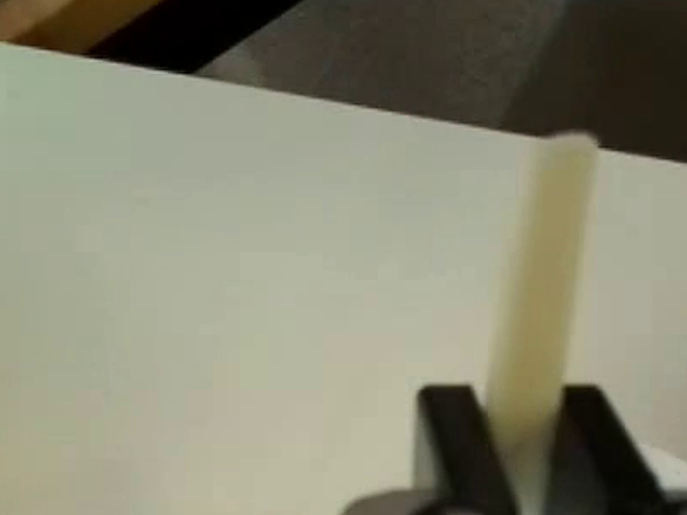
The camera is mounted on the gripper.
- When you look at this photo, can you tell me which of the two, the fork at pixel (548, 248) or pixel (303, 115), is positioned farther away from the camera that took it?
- Pixel (303, 115)
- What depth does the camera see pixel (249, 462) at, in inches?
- ~15.9 in
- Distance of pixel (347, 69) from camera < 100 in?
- Yep
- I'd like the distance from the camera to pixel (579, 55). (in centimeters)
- ~80.3 cm
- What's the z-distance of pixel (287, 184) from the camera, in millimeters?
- ~448 mm
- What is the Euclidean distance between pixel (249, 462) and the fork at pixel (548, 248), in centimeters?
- ~24.5 cm
